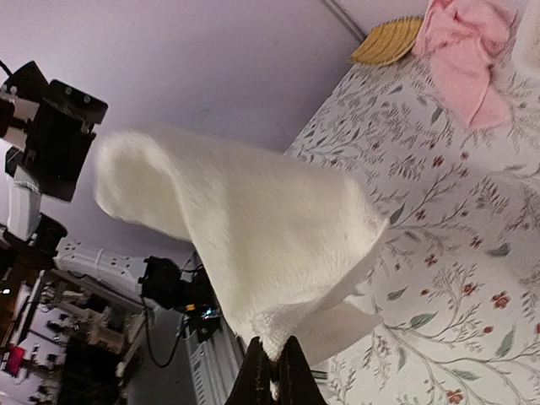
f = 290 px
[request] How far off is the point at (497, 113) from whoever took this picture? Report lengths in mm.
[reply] 265 millimetres
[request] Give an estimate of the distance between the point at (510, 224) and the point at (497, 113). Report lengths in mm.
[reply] 148 millimetres
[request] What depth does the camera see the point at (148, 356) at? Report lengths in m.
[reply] 0.66 metres
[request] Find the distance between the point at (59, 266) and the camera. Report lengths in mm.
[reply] 449 millimetres
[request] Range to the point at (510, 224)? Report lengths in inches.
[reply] 8 inches
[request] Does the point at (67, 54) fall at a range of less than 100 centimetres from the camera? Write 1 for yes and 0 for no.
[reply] 1
